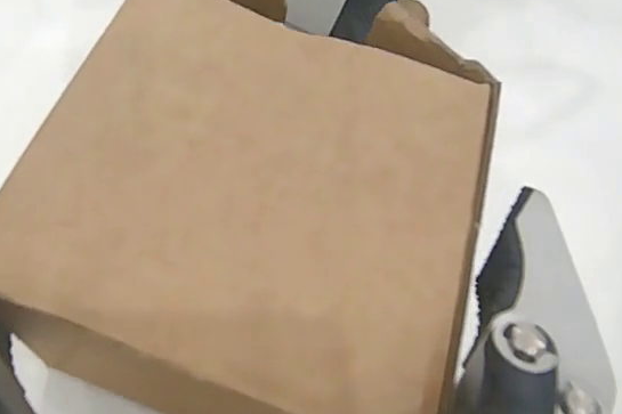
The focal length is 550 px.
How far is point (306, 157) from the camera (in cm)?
9.9
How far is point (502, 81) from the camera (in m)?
0.224
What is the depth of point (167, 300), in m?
0.083
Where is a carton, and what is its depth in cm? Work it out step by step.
Position in the image: (248, 241)
Edge pixels: (50, 112), (471, 280)
Apparent span = sqrt((471 - 50)**2 + (280 - 112)**2) = 453 px
True span ~ 8.0 cm
Depth = focal length * true span / apparent span = 550 * 8.0 / 453 = 9.7 cm
